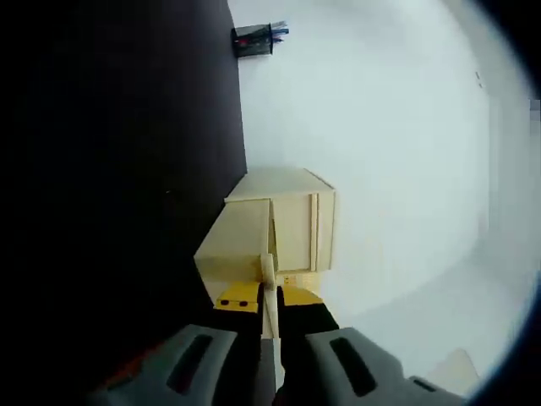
What depth would a depth sensor at the camera report for point (x=182, y=125)? Use a full sentence. -> The camera is separated from point (x=182, y=125) by 102 millimeters.
Give the depth of point (x=206, y=161) relative to the camera. Use a full sentence. -> In camera coordinates, point (x=206, y=161) has a depth of 151 millimeters.
Depth to point (x=386, y=141), please. Use a full sentence. -> The range from the camera to point (x=386, y=141) is 399 millimeters.
How much larger is the depth of point (x=412, y=277) than that of point (x=215, y=144)? Use a full sentence. -> The difference in camera distance, point (x=412, y=277) minus point (x=215, y=144), is 386 millimeters.
i need the depth for point (x=255, y=280)
Use a full sentence. -> As far as I can tell, point (x=255, y=280) is 112 millimeters from the camera.
how far apart point (x=182, y=125) and point (x=386, y=141)
Use a full sentence. -> Point (x=386, y=141) lies at a distance from point (x=182, y=125) of about 492 millimeters.
How much distance separates the camera from point (x=379, y=272)? Use a full sentence. -> The estimated depth of point (x=379, y=272) from the camera is 534 millimeters.
